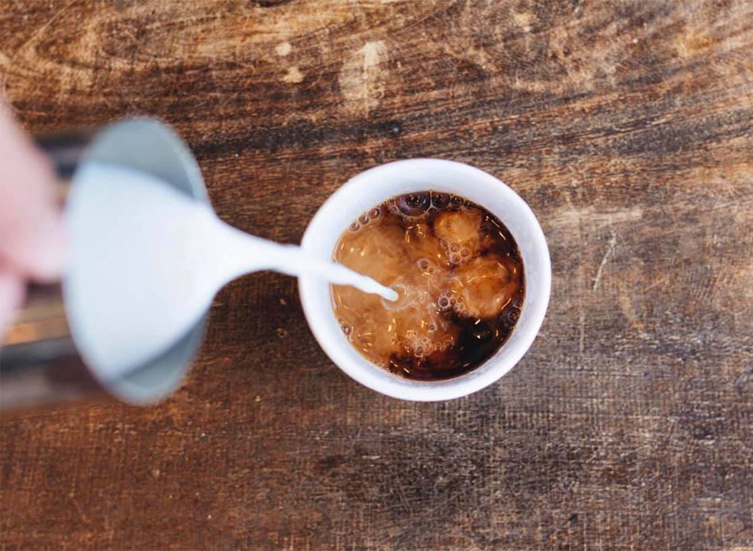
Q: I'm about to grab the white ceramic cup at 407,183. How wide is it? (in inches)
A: Probably around 3.3 inches.
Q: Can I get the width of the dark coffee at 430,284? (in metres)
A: About 0.068 metres, judging by the image.
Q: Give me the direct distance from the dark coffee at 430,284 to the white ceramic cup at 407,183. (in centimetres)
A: Somewhere around 3.9 centimetres.
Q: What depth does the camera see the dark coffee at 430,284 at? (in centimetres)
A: Estimated at 37.4 centimetres.
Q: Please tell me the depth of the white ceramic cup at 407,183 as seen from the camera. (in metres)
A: It's roughly 0.360 metres from the lens.
